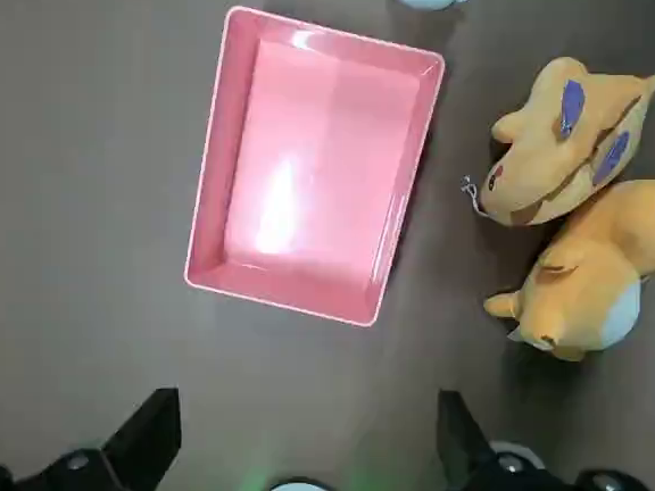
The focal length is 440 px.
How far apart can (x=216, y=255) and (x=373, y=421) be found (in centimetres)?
35.0

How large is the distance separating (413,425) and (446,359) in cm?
12.1

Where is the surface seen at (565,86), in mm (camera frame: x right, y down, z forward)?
(249, -166, 456)

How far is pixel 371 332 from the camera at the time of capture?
2.128ft

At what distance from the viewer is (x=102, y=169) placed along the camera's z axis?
0.62 m

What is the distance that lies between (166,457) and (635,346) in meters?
0.71

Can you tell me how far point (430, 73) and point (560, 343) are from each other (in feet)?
1.17

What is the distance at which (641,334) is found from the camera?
0.63m

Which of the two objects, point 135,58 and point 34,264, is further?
point 34,264

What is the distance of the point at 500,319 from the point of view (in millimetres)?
634

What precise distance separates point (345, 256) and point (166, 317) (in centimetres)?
28.4

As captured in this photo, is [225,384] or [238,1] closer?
[238,1]

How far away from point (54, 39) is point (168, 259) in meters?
0.33

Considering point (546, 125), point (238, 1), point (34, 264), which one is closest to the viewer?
point (546, 125)

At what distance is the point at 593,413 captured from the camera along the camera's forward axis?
25.79 inches

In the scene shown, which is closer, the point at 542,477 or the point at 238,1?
the point at 542,477

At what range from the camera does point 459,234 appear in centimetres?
61.3

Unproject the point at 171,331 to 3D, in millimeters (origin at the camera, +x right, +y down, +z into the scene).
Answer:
(-235, 130, 665)

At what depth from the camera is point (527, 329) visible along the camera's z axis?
0.52 m

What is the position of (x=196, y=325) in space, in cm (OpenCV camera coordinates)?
(-19.6, 12.0, 66.1)

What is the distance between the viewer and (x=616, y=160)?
18.40 inches

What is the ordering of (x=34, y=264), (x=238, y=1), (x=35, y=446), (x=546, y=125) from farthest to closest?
(x=35, y=446)
(x=34, y=264)
(x=238, y=1)
(x=546, y=125)

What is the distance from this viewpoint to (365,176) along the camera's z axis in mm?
602
